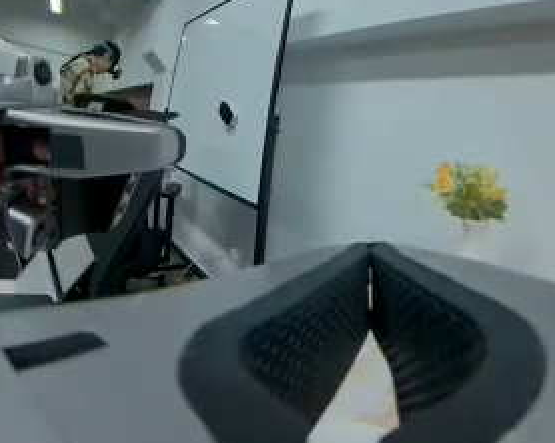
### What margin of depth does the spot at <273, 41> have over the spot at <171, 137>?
Around 80 cm

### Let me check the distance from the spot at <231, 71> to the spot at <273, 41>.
Around 32 cm

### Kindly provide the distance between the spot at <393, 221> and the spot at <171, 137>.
Around 97 cm

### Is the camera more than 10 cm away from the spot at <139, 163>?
Yes

